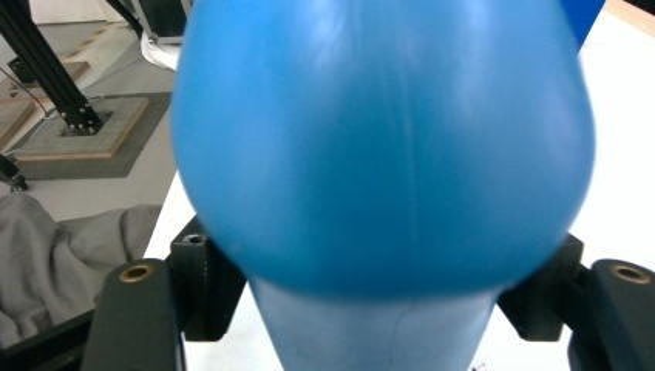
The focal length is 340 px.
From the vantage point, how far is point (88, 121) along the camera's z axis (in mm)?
1425

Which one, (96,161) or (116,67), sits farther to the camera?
(116,67)

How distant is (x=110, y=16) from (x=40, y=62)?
1.56m

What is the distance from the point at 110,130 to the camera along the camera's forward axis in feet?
4.71

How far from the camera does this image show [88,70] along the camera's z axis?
1925 mm

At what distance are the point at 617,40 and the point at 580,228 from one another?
0.31 meters

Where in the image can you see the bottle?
[379, 155]

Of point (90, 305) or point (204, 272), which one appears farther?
point (90, 305)

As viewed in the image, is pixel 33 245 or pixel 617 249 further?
pixel 33 245

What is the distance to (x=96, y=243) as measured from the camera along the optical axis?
318mm

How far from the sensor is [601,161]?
25.2 cm

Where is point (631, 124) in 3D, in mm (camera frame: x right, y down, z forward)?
(255, -51, 279)

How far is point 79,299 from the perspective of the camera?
0.960ft

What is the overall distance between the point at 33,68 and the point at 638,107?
5.618 feet

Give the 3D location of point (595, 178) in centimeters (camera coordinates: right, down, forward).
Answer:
(19.3, -0.5, 24.0)

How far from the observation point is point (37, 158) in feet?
4.49

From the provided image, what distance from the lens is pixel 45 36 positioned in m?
2.35

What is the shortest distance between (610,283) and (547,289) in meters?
0.01
